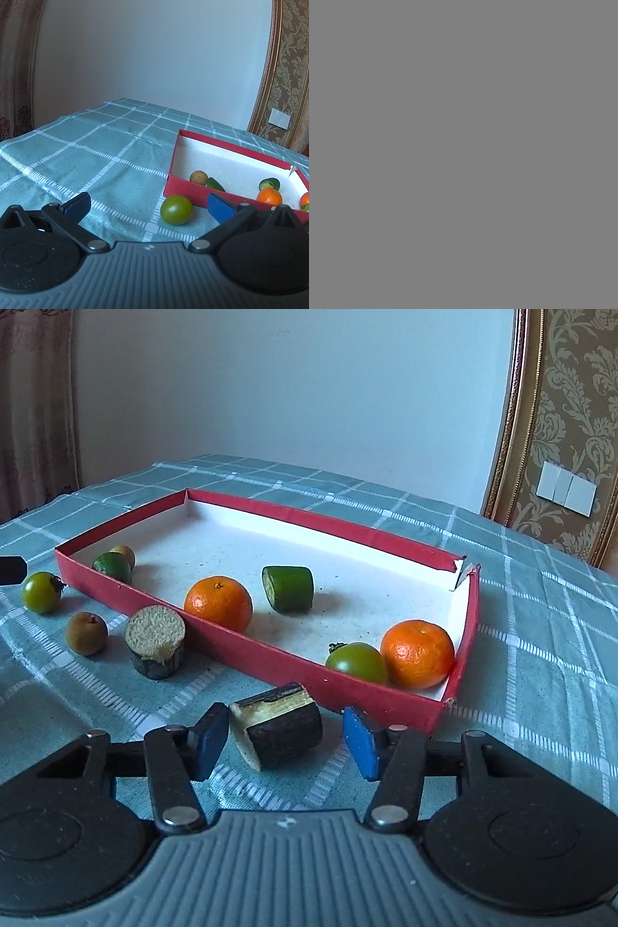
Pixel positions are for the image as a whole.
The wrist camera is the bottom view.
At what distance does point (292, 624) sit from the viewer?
0.250 m

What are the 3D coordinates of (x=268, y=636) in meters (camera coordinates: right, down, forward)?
(-0.027, 0.013, 0.237)

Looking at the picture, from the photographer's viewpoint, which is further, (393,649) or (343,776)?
(393,649)

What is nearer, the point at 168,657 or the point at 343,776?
the point at 343,776

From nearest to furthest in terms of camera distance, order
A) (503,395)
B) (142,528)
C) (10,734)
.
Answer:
(10,734) → (142,528) → (503,395)

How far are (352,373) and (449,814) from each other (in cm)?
90.0

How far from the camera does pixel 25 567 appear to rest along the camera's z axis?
0.584 feet

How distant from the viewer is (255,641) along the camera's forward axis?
180 mm

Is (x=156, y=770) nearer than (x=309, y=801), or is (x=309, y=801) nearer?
(x=156, y=770)

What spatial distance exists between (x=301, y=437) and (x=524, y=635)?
744mm

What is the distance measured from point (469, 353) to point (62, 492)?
4.182 ft

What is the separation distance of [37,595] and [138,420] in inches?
35.37

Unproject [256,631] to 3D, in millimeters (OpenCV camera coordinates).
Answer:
(-35, 9, 240)

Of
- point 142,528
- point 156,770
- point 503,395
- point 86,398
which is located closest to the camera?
point 156,770

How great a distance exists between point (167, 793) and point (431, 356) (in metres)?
0.921

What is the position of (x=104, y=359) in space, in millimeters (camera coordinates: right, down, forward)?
(-597, -791, 728)

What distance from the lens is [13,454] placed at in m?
0.682

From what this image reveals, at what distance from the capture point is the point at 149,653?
17.3cm

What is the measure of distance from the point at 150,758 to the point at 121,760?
12mm

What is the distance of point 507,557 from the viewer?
1.389 ft

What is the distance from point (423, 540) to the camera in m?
0.424

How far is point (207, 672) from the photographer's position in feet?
0.670

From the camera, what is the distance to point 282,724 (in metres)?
0.146
